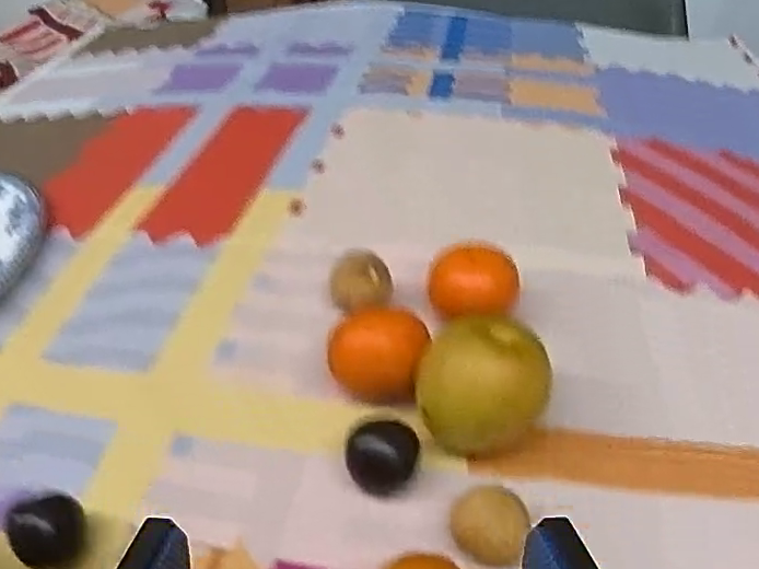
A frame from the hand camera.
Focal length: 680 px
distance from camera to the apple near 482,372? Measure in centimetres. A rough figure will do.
Roughly 22 cm.

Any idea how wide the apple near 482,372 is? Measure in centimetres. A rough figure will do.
Roughly 5 cm.

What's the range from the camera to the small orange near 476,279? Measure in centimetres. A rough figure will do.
Roughly 27 cm.

